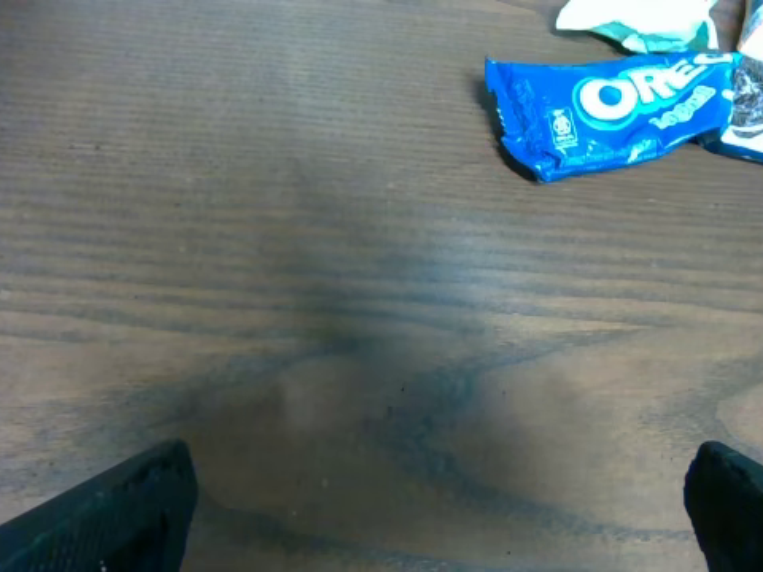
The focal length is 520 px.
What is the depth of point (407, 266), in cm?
19.9
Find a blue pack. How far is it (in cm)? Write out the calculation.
Position in the image: (601, 116)
Edges: (501, 121), (730, 113)
Size in pixels = sqrt((730 - 501)**2 + (121 - 113)**2) = 229 px
Physical size ~ 10.0 cm
Depth = focal length * physical size / size in pixels = 520 * 10.0 / 229 = 22.7 cm
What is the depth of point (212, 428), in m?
0.16
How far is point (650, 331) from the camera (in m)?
0.21
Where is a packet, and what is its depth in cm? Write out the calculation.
Position in the image: (654, 26)
Edges: (557, 26), (714, 26)
Size in pixels = 714 - 557 = 157 px
Physical size ~ 7.6 cm
Depth = focal length * physical size / size in pixels = 520 * 7.6 / 157 = 25.2 cm
